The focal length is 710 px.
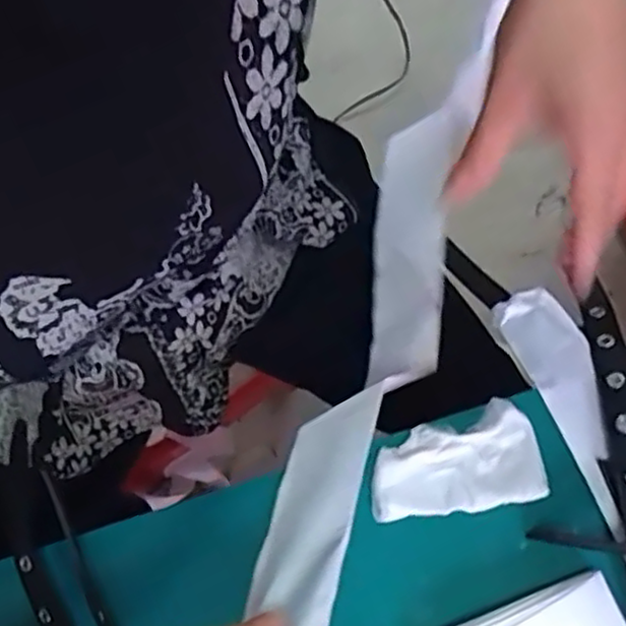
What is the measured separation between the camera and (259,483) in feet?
1.254

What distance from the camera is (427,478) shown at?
0.411 metres

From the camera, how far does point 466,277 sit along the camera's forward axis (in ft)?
1.648

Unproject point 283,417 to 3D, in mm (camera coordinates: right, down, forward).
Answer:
(-48, 168, 1130)

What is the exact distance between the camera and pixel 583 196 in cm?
35.2

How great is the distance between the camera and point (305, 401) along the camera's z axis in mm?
1128

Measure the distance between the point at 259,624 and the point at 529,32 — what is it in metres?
0.279

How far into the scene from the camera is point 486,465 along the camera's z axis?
0.417 m

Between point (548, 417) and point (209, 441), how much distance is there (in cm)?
69.8

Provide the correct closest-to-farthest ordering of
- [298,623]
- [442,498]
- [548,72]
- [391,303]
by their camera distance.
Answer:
[298,623] → [548,72] → [442,498] → [391,303]

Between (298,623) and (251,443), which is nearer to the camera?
(298,623)

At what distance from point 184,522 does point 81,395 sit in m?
0.159

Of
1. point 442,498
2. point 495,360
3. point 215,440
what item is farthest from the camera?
point 215,440

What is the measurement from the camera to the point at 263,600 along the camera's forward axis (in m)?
0.293

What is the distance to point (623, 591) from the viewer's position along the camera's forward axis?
1.295 ft

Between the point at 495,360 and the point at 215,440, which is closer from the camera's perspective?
the point at 495,360

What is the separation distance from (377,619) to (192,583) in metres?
0.107

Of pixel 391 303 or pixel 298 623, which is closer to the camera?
pixel 298 623

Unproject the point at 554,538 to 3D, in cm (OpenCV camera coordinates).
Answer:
(13.9, 13.0, 40.7)

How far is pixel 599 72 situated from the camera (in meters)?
0.323

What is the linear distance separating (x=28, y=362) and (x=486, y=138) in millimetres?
237

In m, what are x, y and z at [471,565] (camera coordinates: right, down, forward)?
(0.092, 0.147, 0.406)

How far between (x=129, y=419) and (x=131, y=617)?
0.781 ft
